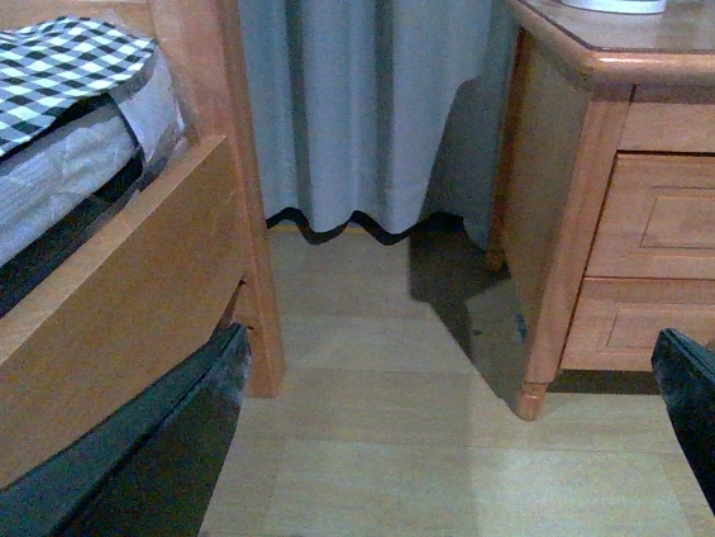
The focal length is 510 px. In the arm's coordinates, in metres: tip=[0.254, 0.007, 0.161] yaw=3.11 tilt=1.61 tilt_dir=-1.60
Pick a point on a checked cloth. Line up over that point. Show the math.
Checked cloth: pixel (63, 67)
Going straight down, the gripper lands: below the image
Gap right in the image: about -0.256 m
Gap up in the image: about 0.300 m
Image right, in the arm's axes = (cos(yaw), sin(yaw)) = (cos(3.11), sin(3.11)) = (-1.000, 0.032)
Image up, in the arm's axes = (-sin(yaw), cos(yaw)) = (-0.032, -1.000)
Move = gap right * image right + gap up * image up = -0.256 * (-1.000, 0.032) + 0.300 * (-0.032, -1.000) = (0.246, -0.308) m
Target = tip + move = (0.254, 0.007) + (0.246, -0.308) = (0.500, -0.301) m
Distance to move = sqrt(0.246^2 + (-0.308)^2) = 0.394 m
Lined up to begin with (within 0.02 m)? 0.394 >= 0.02, so no
